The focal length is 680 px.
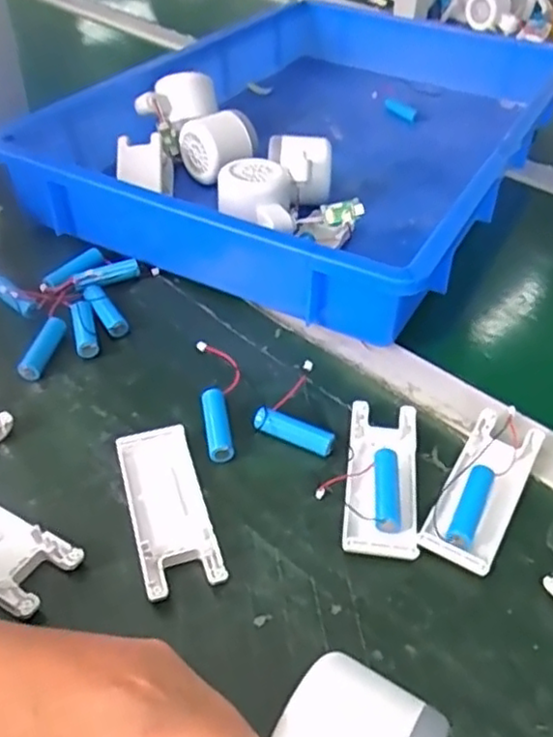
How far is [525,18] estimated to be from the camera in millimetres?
1000

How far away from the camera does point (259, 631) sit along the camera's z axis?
0.334 m

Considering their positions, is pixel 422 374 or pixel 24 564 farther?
pixel 422 374

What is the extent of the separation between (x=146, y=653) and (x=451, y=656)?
15.6cm

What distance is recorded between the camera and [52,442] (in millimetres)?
415

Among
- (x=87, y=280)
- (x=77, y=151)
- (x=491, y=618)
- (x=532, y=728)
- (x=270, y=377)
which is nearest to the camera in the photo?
(x=532, y=728)

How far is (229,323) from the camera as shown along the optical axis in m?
0.492

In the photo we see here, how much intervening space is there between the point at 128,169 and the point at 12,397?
0.863 feet

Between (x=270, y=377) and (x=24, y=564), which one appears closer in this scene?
(x=24, y=564)

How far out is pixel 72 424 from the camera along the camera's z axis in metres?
0.424

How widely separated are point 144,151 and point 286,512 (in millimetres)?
369

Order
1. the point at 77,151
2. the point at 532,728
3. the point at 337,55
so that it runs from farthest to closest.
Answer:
the point at 337,55, the point at 77,151, the point at 532,728

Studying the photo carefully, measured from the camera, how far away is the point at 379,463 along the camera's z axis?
1.286 ft

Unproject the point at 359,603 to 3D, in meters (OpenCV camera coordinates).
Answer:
(0.041, 0.117, 0.341)

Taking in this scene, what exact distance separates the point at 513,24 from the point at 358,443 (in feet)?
2.855

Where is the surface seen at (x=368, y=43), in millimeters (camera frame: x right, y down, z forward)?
(115, -405, 833)

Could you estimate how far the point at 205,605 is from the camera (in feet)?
1.128

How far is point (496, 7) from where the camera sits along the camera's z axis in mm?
990

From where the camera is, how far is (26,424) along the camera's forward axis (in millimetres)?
423

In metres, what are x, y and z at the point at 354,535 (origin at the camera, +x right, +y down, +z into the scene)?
(0.041, 0.088, 0.359)

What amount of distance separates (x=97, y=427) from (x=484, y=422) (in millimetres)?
237

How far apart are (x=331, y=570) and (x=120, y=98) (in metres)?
0.468

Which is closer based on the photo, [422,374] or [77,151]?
[422,374]
